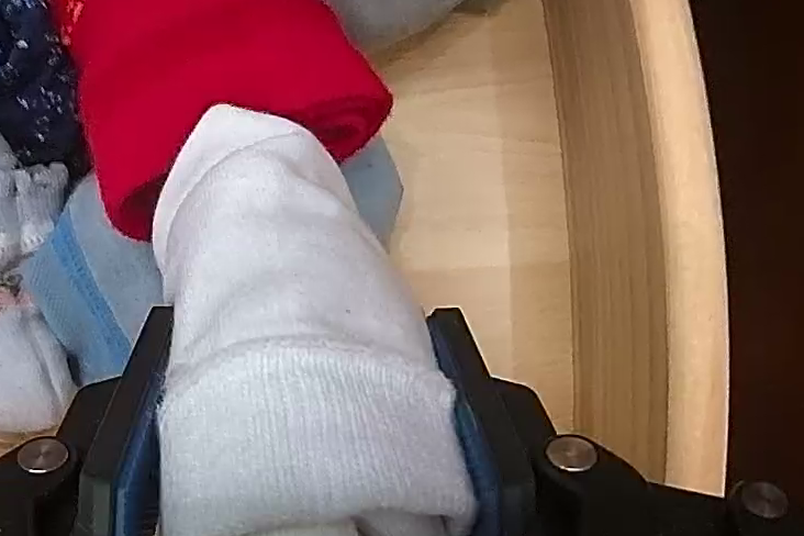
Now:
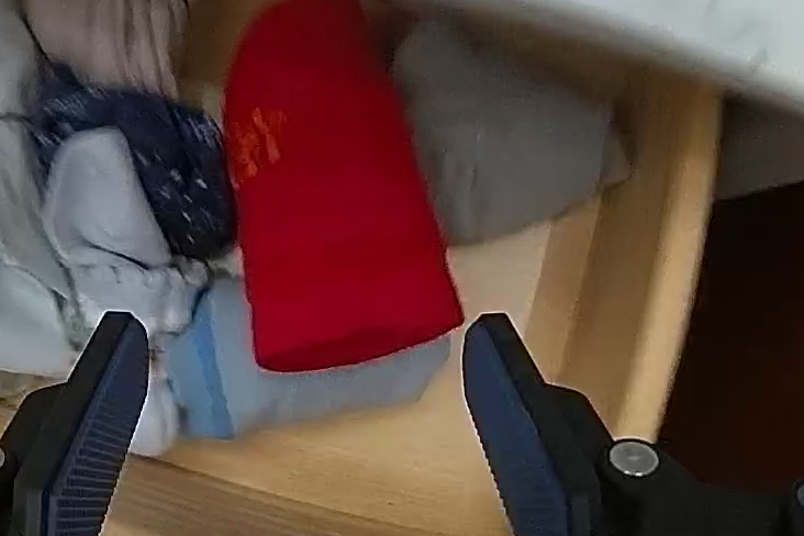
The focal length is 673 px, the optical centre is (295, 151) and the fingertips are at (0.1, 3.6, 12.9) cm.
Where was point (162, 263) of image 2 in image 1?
[2, 165]
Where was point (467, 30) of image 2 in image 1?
out of view
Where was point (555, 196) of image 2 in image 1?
out of view
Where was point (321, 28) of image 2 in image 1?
out of view
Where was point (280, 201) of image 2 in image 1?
[115, 27]
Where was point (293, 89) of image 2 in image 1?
out of view
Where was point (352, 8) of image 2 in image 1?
out of view
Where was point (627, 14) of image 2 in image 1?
out of view
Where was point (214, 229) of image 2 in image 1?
[64, 112]
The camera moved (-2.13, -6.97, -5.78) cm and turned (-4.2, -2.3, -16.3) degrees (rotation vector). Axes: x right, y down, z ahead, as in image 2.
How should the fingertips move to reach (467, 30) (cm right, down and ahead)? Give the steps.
In image 1: out of view, so can't triangulate
Depth by eye ≈ 24.9 cm
Right of the camera ≈ 6.6 cm
Down from the camera ≈ -4.7 cm
From the fingertips = (right, down, depth) - fingertips = (6.6, -4.7, 24.9) - (0.1, 3.6, 12.9) = (6.5, -8.3, 12.0) cm
Would closing now pinch that exact spot? no
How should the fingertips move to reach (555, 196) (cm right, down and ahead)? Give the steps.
In image 1: out of view, so can't triangulate
Depth by eye ≈ 23.8 cm
Right of the camera ≈ 9.7 cm
Down from the camera ≈ 1.7 cm
From the fingertips = (right, down, depth) - fingertips = (9.7, 1.7, 23.8) - (0.1, 3.6, 12.9) = (9.6, -1.9, 10.9) cm
Would closing now pinch that exact spot? no
